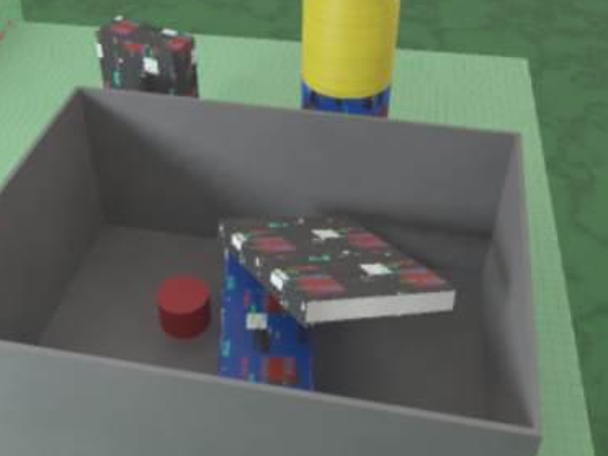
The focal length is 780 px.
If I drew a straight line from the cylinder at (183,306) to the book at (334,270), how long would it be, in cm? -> 17.4
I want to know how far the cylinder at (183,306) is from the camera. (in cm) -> 68.3
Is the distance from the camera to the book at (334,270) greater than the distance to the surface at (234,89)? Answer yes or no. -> no
